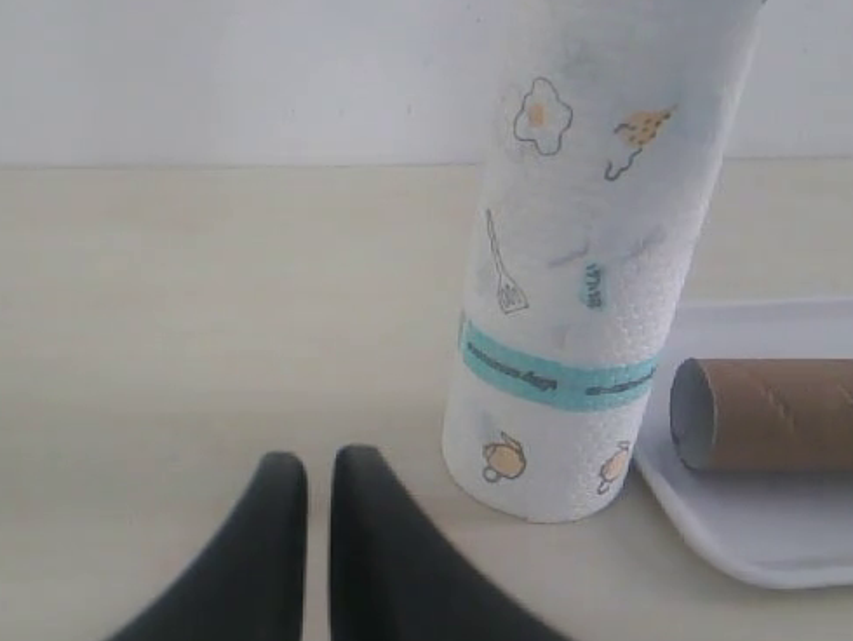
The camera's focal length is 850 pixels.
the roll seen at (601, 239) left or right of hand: right
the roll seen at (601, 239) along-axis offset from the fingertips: 19 centimetres
